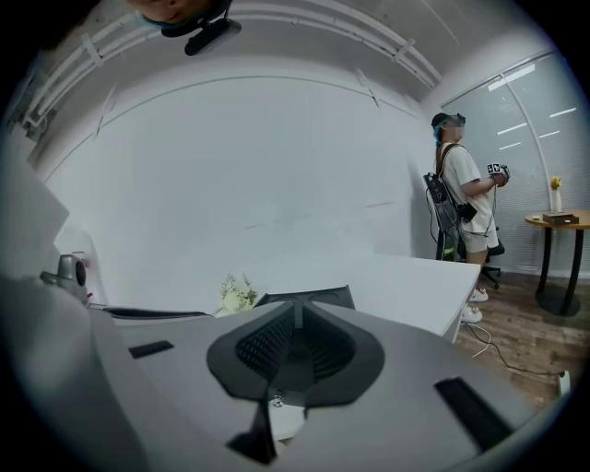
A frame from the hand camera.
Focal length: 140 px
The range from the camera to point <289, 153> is 67.6 centimetres.
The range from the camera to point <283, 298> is 35.2 centimetres.
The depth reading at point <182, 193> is 53.3 centimetres.
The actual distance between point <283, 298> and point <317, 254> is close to 38.7 centimetres.
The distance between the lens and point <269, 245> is 64.3 centimetres.
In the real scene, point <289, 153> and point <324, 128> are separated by 32.1 centimetres, point to point.
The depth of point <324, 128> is 73.7 centimetres.
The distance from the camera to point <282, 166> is 66.5 centimetres.
